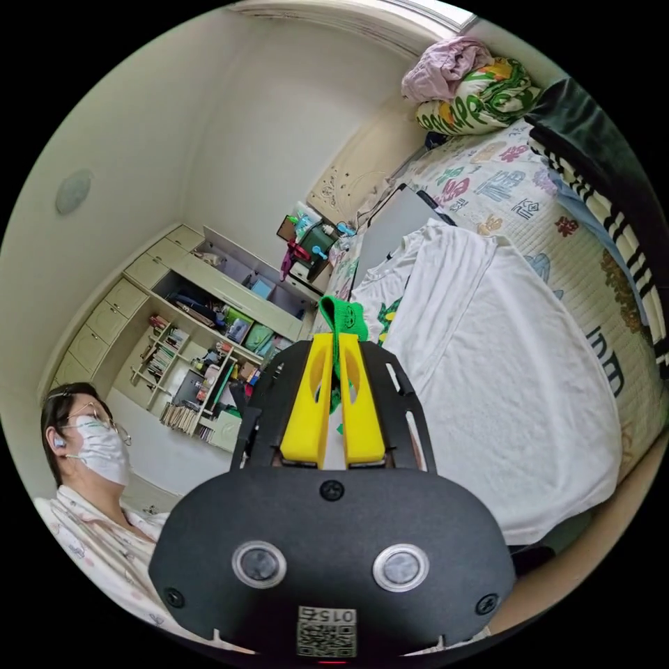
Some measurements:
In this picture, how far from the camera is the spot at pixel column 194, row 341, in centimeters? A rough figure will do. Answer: 450
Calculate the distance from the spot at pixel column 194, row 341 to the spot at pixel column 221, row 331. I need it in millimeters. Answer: 902
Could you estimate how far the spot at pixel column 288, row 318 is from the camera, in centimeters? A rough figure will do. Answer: 536
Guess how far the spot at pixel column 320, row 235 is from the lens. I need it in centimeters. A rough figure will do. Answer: 371
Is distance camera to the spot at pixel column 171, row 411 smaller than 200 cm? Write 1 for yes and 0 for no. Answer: 0
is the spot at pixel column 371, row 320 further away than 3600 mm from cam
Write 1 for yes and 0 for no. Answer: 0
